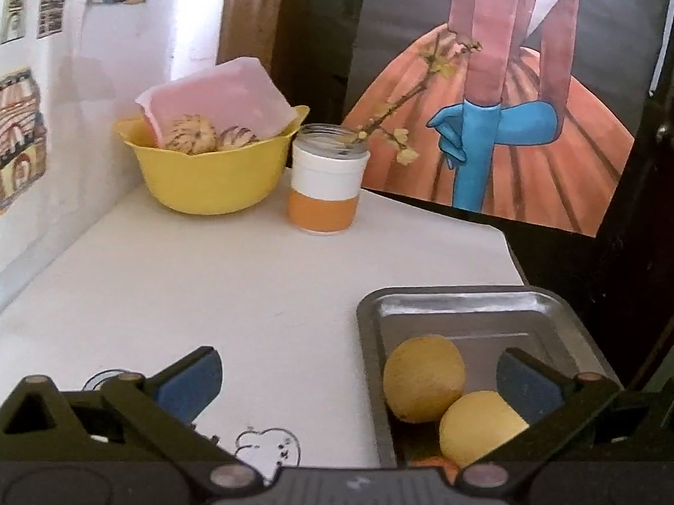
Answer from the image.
Operator: In the picture, is moving to the yellow bowl at (x=231, y=180) from the centre a move towards or away from the right edge?
Robot: away from
Operator: Suppose the yellow bowl at (x=231, y=180) gets nudged to the left in the picture; would it end up more centred?
Robot: no
